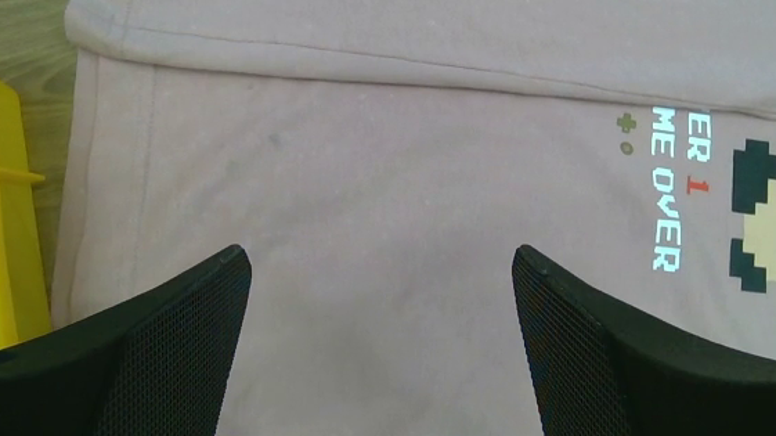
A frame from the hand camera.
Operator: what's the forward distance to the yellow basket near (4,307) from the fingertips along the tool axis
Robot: Close to 1.1 cm.
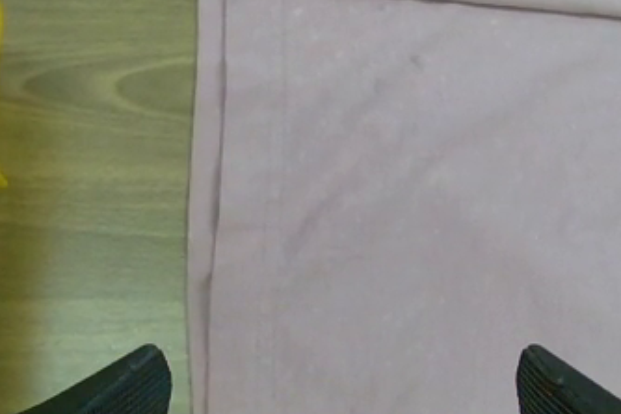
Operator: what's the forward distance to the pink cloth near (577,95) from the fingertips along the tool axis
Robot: Close to 20.7 cm.
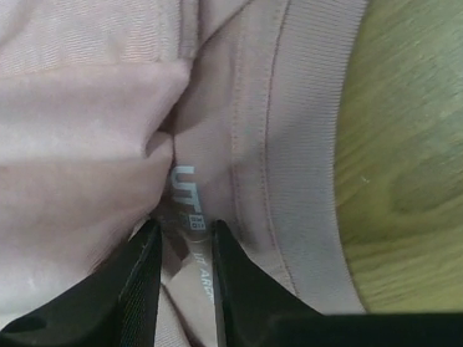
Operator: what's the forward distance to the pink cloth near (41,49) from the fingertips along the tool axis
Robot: Close to 3.7 cm.
